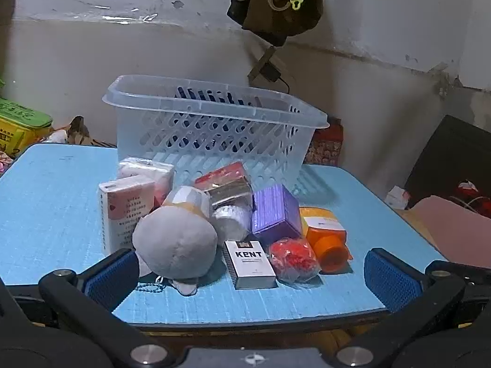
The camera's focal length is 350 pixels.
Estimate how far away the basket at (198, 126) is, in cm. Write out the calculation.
True size ≈ 23.9 cm
Edge pixels: (117, 125), (309, 143)
Apparent size = √((309 − 117)² + (143 − 125)²) = 193 px
Depth = focal length × true size ÷ apparent size = 350 × 23.9 ÷ 193 = 43.3 cm
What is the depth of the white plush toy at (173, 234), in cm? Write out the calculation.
True size ≈ 6.8 cm
Edge pixels: (140, 220), (215, 253)
Apparent size = √((215 − 140)² + (253 − 220)²) = 82 px
Depth = focal length × true size ÷ apparent size = 350 × 6.8 ÷ 82 = 29.0 cm
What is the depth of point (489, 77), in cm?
111.5
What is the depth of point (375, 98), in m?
1.30
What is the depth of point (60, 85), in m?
1.07
